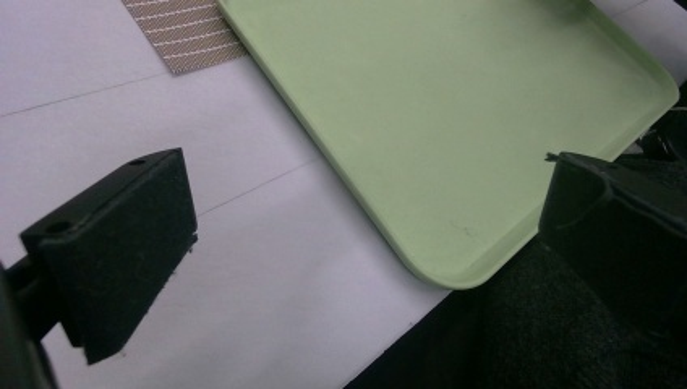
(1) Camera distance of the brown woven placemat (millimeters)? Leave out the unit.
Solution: 225
